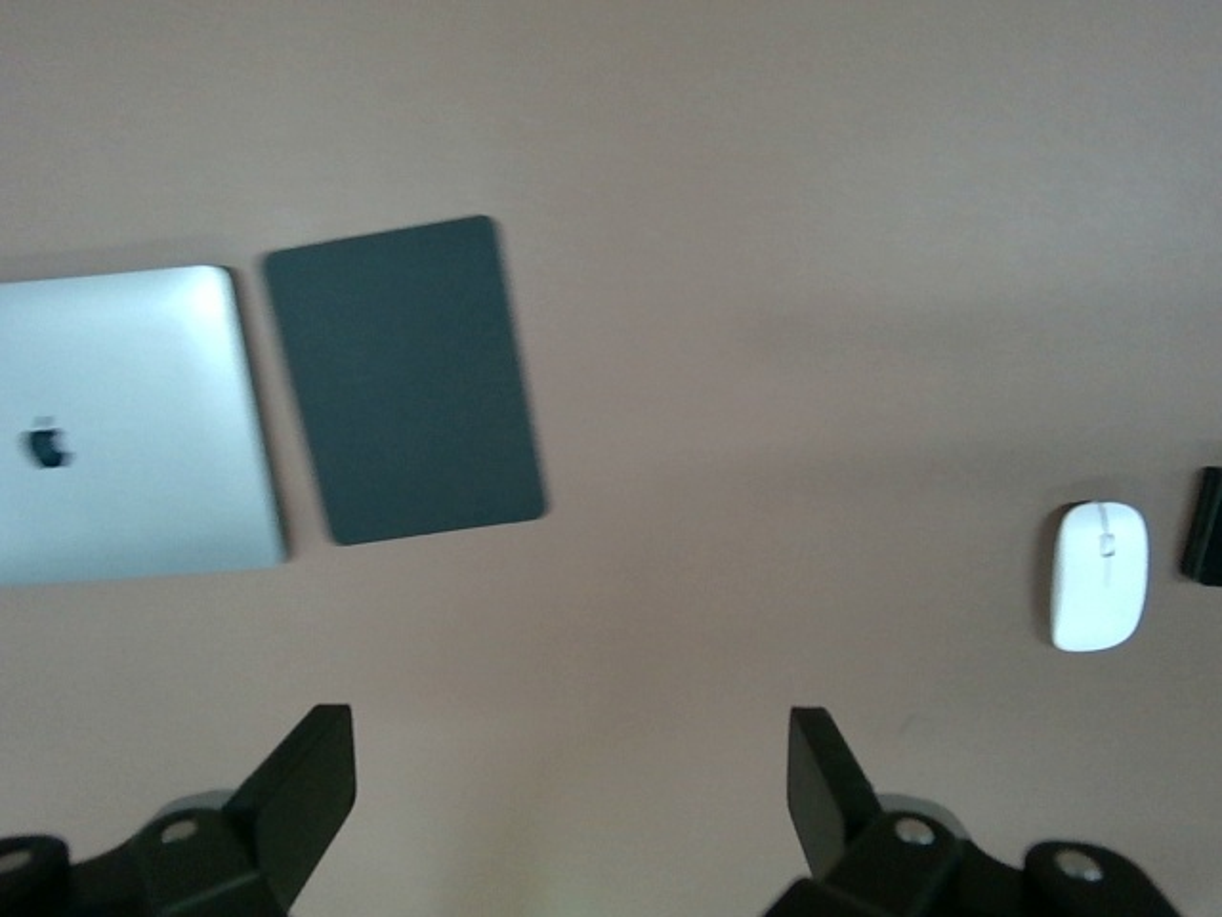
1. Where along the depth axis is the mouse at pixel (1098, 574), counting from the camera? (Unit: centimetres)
50.5 cm
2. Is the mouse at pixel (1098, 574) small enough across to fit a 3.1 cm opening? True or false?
False
